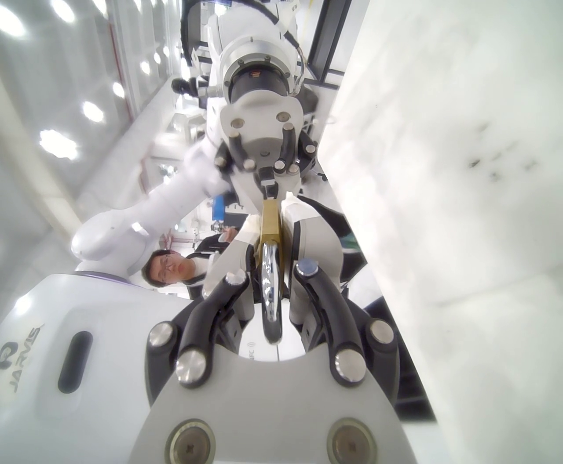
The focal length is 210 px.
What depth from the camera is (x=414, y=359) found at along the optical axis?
0.25 metres

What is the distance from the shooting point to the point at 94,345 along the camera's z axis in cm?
25.2

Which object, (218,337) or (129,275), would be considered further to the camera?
(129,275)

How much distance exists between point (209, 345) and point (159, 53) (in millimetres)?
6621

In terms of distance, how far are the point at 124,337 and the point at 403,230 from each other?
40.0 cm

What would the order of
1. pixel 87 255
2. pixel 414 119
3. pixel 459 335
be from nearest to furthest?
pixel 459 335, pixel 414 119, pixel 87 255

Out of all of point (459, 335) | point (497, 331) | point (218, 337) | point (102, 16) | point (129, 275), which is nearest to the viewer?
point (218, 337)

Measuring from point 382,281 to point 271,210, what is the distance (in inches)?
10.59

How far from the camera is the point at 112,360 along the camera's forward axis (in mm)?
252

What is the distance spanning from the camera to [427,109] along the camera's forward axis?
0.814 feet

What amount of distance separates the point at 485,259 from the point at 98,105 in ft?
17.75

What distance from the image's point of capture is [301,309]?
9.2cm

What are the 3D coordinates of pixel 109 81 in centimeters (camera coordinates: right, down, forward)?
(-315.9, -265.5, 381.9)

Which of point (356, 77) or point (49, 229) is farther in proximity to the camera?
point (49, 229)

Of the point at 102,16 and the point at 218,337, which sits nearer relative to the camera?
the point at 218,337

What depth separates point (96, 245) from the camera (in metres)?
0.39

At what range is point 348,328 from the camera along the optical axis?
0.221 feet

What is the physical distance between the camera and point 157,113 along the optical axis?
492.4cm

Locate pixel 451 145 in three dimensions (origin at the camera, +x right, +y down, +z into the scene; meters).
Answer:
(0.187, -0.081, 0.217)

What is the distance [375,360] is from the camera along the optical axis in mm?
65

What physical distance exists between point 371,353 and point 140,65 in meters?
6.20

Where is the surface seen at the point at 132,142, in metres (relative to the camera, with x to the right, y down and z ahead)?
(-3.137, -1.716, 4.523)

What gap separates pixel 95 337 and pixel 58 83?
4.64 meters
